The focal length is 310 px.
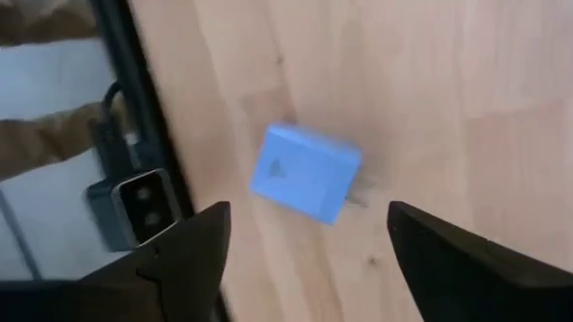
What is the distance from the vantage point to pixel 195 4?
7.67 inches

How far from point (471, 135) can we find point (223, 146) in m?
0.15

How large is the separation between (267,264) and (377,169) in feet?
0.35

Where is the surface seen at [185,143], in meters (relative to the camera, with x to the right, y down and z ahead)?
(-0.073, -0.012, 0.223)

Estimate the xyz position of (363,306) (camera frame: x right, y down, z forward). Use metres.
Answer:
(0.055, 0.103, 0.221)

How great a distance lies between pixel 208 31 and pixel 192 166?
93 millimetres

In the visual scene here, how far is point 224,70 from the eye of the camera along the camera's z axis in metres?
0.20

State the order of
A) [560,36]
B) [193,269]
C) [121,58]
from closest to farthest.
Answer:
[193,269] < [560,36] < [121,58]

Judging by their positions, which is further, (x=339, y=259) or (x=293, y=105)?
(x=339, y=259)

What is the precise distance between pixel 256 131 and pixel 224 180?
4.4cm

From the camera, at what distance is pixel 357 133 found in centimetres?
19.0

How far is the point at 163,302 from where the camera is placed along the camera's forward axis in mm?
60

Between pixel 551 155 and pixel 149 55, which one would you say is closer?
pixel 551 155

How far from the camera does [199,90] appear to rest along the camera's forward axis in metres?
0.21

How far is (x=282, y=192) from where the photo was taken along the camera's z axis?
0.18 meters

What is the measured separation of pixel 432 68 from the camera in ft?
0.56

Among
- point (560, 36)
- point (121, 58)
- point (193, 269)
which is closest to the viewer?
point (193, 269)

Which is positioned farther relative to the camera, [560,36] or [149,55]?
[149,55]

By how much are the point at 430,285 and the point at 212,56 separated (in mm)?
178

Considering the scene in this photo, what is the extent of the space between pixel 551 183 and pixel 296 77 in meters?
0.15

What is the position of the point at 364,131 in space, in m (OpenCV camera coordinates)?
(0.047, -0.018, 0.189)

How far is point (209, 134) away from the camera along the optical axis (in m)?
0.22

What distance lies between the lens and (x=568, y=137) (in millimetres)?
163
